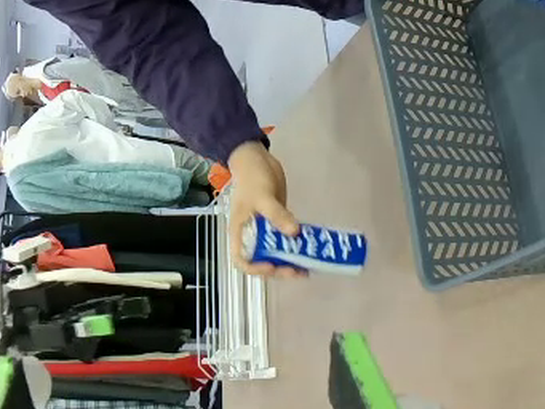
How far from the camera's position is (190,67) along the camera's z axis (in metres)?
0.689

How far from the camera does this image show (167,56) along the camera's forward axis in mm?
694

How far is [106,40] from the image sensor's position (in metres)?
0.698

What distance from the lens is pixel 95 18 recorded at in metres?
0.679
